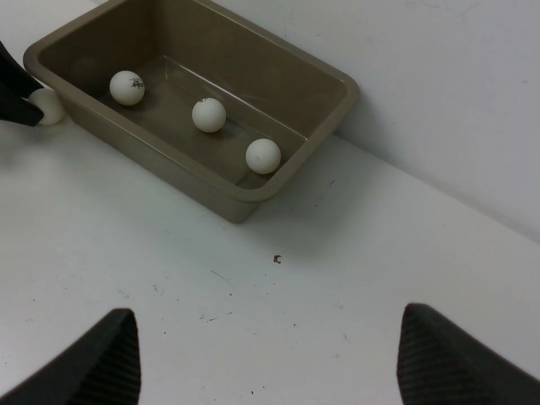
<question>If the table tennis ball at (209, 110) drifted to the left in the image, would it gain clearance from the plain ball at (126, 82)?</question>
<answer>No.</answer>
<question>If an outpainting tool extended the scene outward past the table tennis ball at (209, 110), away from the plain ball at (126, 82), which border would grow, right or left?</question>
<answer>Right.</answer>
